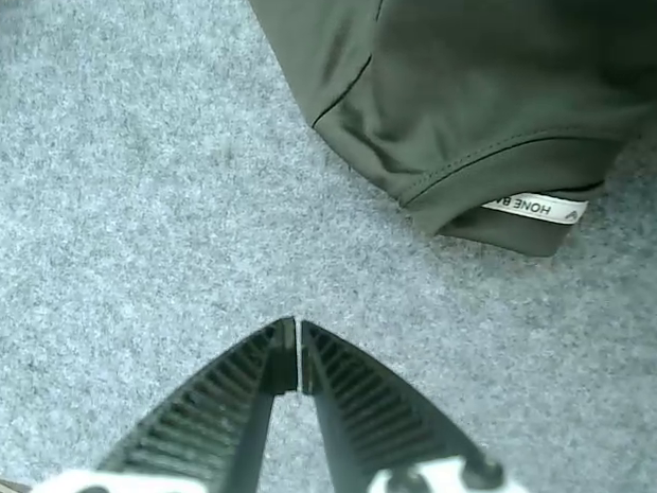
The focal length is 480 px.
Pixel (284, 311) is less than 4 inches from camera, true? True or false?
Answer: False.
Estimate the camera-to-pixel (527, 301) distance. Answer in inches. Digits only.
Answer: 8.7
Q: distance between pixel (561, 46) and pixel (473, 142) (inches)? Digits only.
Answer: 1.7
